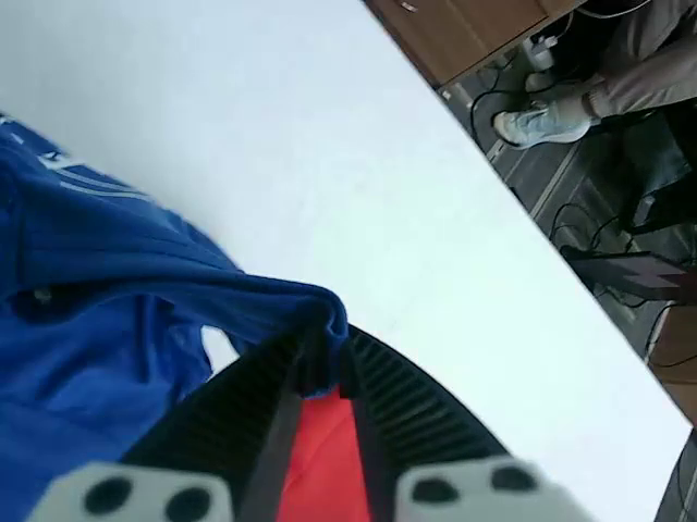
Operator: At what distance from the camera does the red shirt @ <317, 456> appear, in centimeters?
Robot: 32.2 centimeters
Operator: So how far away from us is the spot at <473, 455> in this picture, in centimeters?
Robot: 8.5 centimeters
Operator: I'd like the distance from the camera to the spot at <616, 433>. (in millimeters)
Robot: 506 millimeters
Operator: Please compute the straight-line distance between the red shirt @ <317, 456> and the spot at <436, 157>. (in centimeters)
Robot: 27.0 centimeters
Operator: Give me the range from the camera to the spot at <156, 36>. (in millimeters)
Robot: 334 millimeters
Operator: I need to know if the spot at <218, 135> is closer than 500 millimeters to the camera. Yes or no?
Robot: Yes
